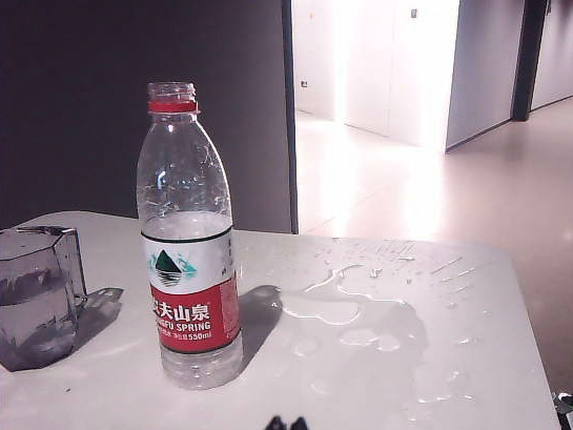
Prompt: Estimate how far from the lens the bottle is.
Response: Looks like 31.9 centimeters.

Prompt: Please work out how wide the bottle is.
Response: It's about 5.9 centimeters across.

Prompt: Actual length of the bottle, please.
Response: close to 22.7 centimeters

